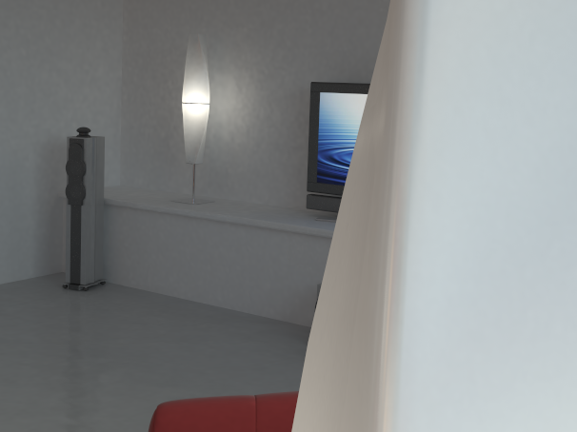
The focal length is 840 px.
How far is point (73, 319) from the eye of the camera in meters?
5.48

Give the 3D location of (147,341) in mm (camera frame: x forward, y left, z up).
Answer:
(5068, 833, -736)

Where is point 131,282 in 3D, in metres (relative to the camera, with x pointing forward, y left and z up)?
(6.36, 1.16, -0.49)

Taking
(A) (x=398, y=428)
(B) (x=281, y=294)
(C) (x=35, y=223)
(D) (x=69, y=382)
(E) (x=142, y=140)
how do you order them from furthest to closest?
(E) (x=142, y=140) > (C) (x=35, y=223) > (B) (x=281, y=294) > (D) (x=69, y=382) > (A) (x=398, y=428)

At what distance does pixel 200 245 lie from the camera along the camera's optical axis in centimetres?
593

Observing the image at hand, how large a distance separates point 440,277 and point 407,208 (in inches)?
1.0

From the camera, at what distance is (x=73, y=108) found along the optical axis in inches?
263

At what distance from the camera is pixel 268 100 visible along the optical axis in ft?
20.4

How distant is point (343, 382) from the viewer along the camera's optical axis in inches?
13.6

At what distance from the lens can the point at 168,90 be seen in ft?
22.2

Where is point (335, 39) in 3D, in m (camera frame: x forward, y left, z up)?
(5.82, -0.33, 1.23)

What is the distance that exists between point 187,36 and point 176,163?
1010 millimetres

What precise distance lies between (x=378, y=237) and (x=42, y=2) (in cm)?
651

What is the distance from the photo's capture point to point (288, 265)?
18.1 feet

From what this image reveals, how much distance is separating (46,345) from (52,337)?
6.6 inches

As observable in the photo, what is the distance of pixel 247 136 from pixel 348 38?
113 centimetres

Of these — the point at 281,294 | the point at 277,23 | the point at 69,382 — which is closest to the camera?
the point at 69,382

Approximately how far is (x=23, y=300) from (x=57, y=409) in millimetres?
2085

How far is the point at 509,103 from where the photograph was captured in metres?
0.28

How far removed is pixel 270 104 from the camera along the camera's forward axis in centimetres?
620

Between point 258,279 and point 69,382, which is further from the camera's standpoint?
point 258,279

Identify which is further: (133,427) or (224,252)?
(224,252)

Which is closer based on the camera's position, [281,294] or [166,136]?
[281,294]
